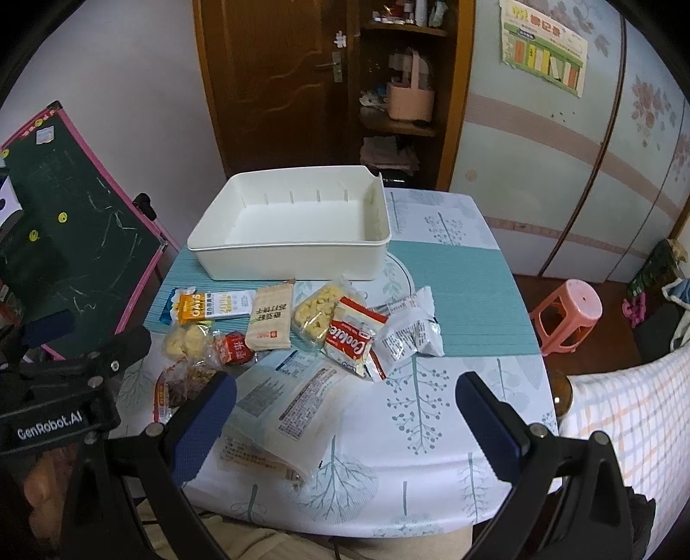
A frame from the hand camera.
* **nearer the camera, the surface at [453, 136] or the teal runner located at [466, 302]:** the teal runner located at [466, 302]
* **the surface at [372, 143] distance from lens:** 124 cm
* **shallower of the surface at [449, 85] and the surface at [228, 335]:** the surface at [228, 335]
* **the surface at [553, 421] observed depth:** 25 cm
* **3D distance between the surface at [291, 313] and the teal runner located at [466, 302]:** 27 cm
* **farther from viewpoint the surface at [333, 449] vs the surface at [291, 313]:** the surface at [291, 313]
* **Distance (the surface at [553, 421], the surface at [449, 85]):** 96 cm
